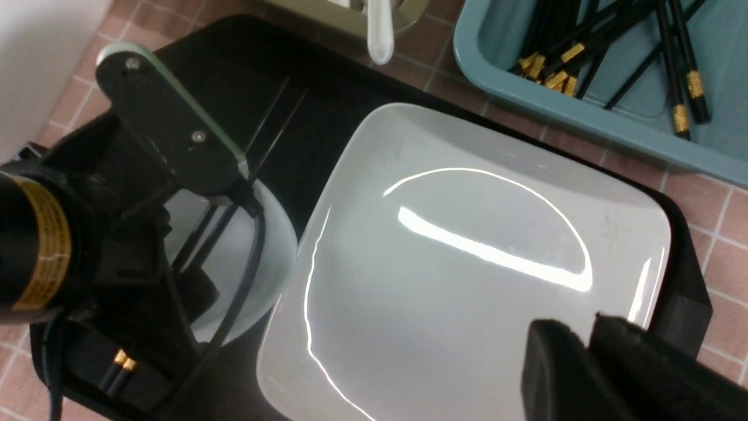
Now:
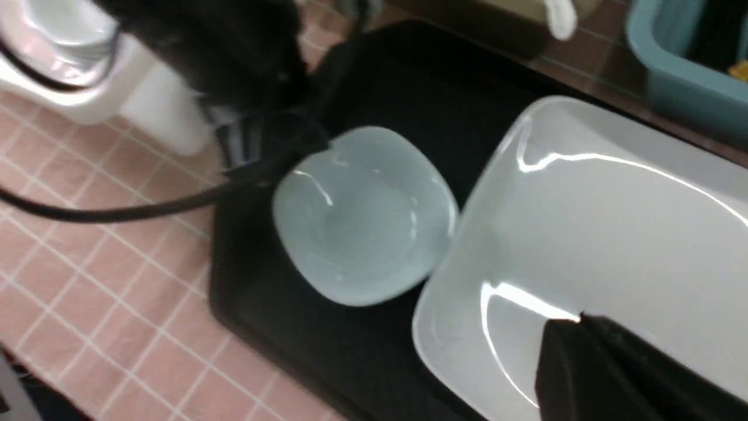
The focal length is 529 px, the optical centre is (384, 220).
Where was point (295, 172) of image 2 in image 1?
hidden
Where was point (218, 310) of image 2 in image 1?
[49, 373]
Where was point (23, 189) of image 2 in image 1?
out of view
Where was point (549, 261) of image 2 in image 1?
[397, 275]
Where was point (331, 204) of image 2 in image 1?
hidden
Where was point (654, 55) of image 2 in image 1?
[476, 69]
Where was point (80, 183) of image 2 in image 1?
out of view
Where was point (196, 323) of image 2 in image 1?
[28, 387]
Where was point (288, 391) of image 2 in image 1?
out of view
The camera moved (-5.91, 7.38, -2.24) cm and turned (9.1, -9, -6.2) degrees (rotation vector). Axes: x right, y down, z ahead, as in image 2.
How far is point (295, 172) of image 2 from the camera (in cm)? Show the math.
Same point in image 1: hidden, so can't triangulate
Depth by eye ≈ 42.2 cm
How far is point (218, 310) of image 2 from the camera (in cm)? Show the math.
Same point in image 1: (49, 373)
Lens distortion: small
Corrected for the turn = (49, 373) rotated by (-9.1, 9, 6.2) degrees = (124, 419)
Parallax in y = 419 - 310 = 109 px
Pixels from centre = 419 - 220 = 199 px
Depth = (focal length × move down - pixels from centre × move ahead) / parallax = (529 × 7.38 - 199 × (-2.24)) / 109 = (3904.02 - (-445.76)) / 109 = 4349.78 / 109 = 39.9 cm
